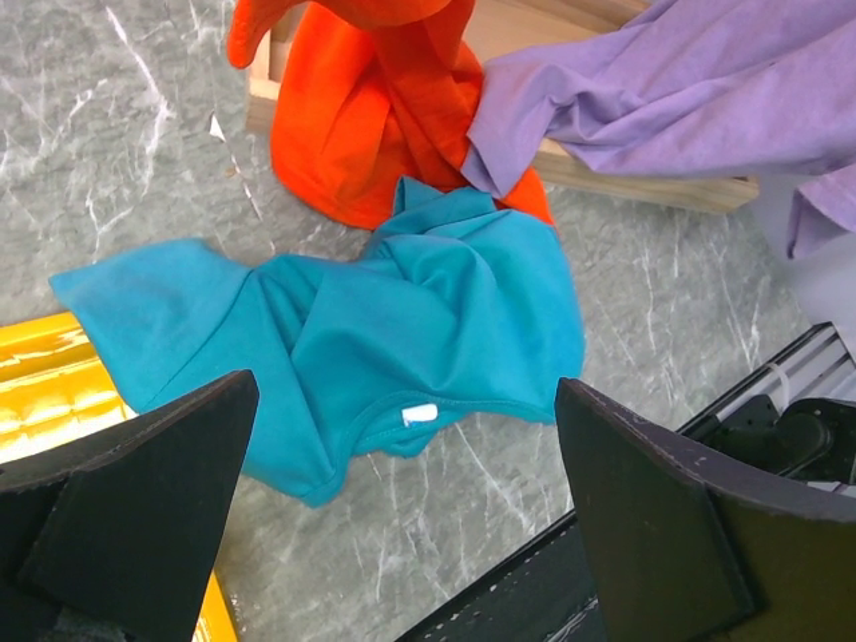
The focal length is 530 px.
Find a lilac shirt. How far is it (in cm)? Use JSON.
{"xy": [724, 87], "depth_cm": 45.5}
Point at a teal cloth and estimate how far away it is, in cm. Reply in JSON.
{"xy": [452, 314], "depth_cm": 37.4}
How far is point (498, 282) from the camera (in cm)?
39.8
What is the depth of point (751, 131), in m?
0.416
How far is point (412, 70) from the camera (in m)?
0.358
